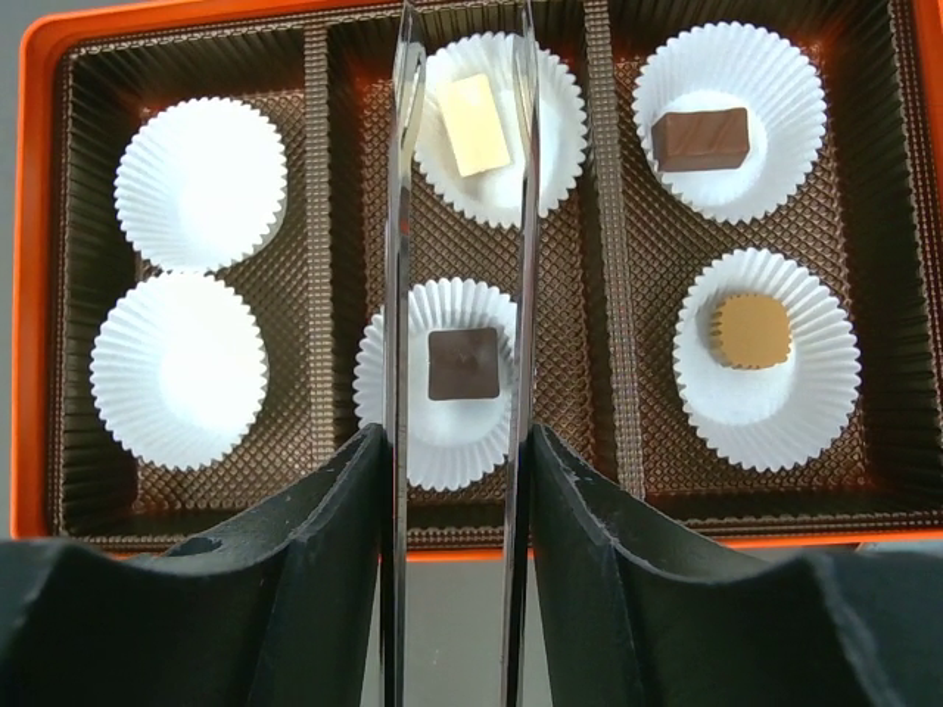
1. From this photo, how wide is the pale tan chocolate at <752, 338>?
roughly 0.028 metres
2. What's the range from the camera to the dark chocolate at <702, 140>?
roughly 0.223 metres
3. Guess how far the tray at <624, 254> is from the lens.
roughly 0.195 metres
